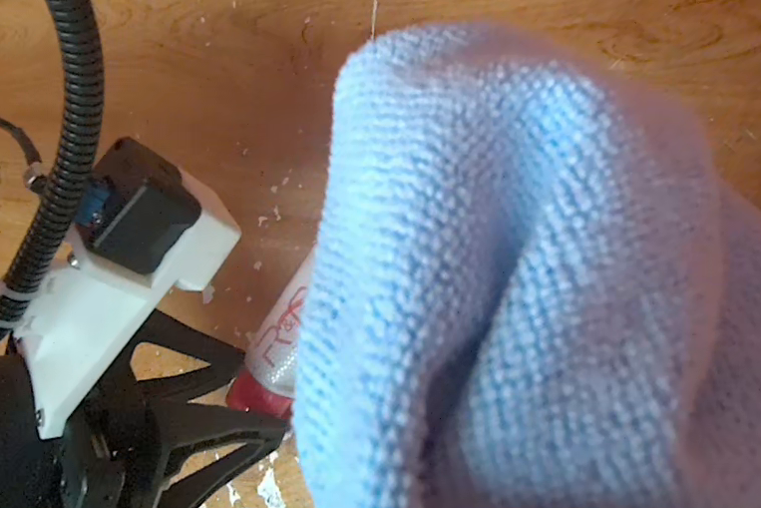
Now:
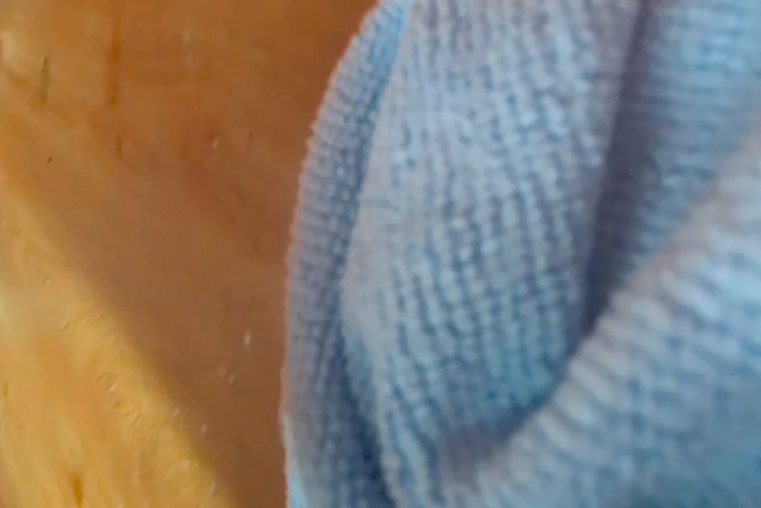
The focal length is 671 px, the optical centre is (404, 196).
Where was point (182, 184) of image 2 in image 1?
hidden
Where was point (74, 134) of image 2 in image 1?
[30, 208]
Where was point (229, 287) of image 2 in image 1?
hidden
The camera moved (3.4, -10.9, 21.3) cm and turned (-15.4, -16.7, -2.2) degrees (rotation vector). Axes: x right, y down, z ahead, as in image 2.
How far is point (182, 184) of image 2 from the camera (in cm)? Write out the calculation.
In image 1: hidden, so can't triangulate
Depth by eye ≈ 22.3 cm
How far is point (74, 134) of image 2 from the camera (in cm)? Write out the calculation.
In image 1: (30, 208)
Lens distortion: small
With the camera's turn undone = (30, 208) rotated by (15.4, 16.7, 2.2) degrees = (252, 22)
Shift in x = 252 − 74 = 178 px
Pixels from centre = 252 − 404 = -152 px
Depth = (focal length × move right − pixels from centre × move ahead) / shift = (671 × 3.4 − (-152) × 21.3) / 178 = (2281.4 − (-3237.6)) / 178 = 5519 / 178 = 31.0 cm
